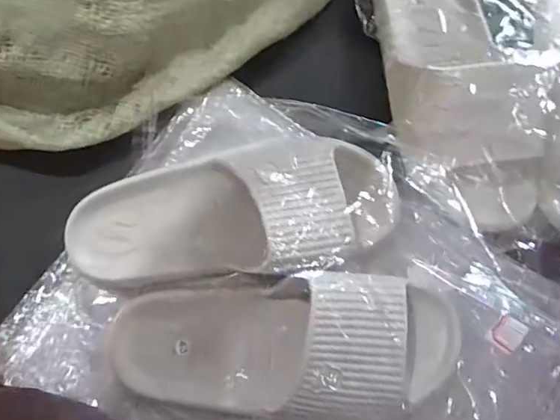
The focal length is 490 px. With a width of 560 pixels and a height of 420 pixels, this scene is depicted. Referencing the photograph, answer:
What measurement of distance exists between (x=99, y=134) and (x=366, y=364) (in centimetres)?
28.7

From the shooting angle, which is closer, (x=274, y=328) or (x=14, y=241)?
(x=274, y=328)

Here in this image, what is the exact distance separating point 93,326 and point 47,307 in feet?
0.132

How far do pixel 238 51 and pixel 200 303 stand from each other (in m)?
0.220

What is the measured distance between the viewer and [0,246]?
1.473 feet

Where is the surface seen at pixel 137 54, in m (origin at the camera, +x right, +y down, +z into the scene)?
(-0.124, -0.134, 0.421)

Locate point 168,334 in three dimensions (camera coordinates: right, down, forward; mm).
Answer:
(-88, 98, 396)

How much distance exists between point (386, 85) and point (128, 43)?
23.0cm

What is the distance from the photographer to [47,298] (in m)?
0.409

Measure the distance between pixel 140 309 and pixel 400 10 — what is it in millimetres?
349

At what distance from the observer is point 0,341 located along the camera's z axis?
0.390 metres

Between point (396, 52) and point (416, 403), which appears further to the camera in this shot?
point (396, 52)

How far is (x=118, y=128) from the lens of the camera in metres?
0.425

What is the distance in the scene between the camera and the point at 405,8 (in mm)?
451

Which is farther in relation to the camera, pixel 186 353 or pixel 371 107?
pixel 371 107

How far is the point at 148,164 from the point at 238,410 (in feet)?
0.714

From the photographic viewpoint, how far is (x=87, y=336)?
40.4 cm

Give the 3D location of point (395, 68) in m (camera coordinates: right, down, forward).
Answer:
(0.103, -0.128, 0.440)

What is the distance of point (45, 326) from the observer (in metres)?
0.400

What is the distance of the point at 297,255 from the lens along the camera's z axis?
0.371 meters

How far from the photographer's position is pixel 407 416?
398 mm
